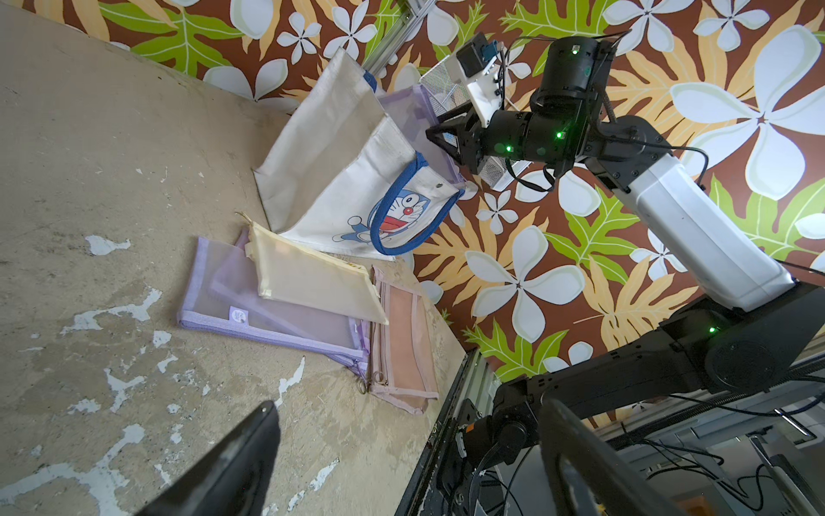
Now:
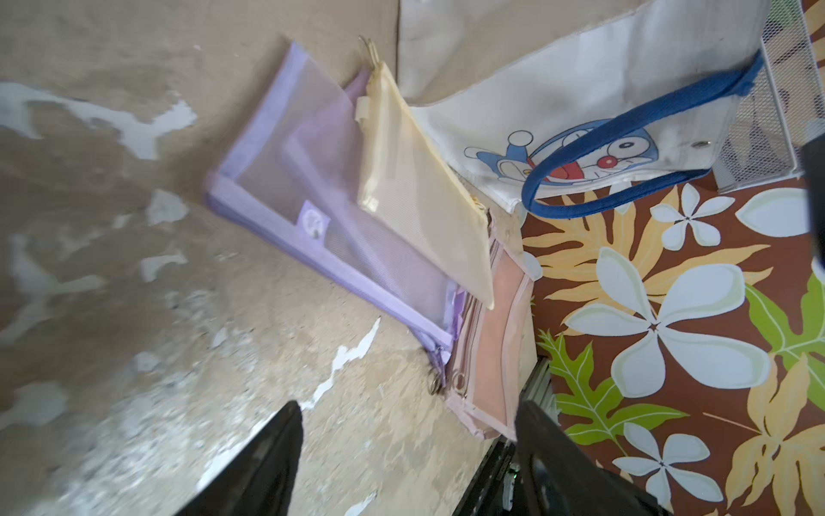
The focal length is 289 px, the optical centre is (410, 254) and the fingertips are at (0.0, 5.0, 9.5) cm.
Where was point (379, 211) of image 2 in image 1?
[275, 295]
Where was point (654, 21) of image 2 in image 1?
[372, 153]
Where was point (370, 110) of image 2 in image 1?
[253, 248]
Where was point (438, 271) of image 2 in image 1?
[338, 316]
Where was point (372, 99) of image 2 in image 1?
[253, 242]
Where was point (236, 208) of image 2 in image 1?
[196, 322]
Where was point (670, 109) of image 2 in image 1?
[404, 181]
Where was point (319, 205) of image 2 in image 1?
[238, 306]
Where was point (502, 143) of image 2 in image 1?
[348, 227]
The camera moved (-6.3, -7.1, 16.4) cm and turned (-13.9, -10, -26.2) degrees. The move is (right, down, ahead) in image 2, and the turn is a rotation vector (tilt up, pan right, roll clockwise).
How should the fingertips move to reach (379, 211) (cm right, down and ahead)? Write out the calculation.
Match in image 1: (275, 295)
Lens distortion: small
Without the rotation = (275, 295) rotated by (13.9, 10, 26.2) degrees = (341, 176)
Disparity in x = 341 − 379 = -38 px
Pixels from centre = 341 − 410 = -69 px
Depth = (focal length × move right − pixels from centre × move ahead) ÷ disparity = (289 × (-6.3) − (-69) × 16.4) ÷ (-38) = (-1820.7 − (-1131.6)) ÷ (-38) = -689.1 ÷ (-38) = 18.1 cm
Right of the camera ≈ -2.0 cm
Down from the camera ≈ -2.5 cm
Offset = (right, down, depth) − fingertips = (-2.0, -2.5, 18.1) − (0.0, 5.0, 9.5) = (-2.0, -7.5, 8.6) cm
Between the fingers? no
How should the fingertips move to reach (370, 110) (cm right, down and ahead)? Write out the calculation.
Match in image 1: (253, 248)
Lens distortion: small
Without the rotation = (253, 248) rotated by (13.9, 10, 26.2) degrees = (338, 123)
Disparity in x = 338 − 370 = -32 px
Pixels from centre = 338 − 410 = -72 px
Depth = (focal length × move right − pixels from centre × move ahead) ÷ disparity = (289 × (-6.3) − (-72) × 16.4) ÷ (-32) = (-1820.7 − (-1180.8)) ÷ (-32) = -639.9 ÷ (-32) = 20.0 cm
Right of the camera ≈ -2.8 cm
Down from the camera ≈ -9.3 cm
Offset = (right, down, depth) − fingertips = (-2.8, -9.3, 20.0) − (0.0, 5.0, 9.5) = (-2.8, -14.3, 10.5) cm
Between the fingers? no
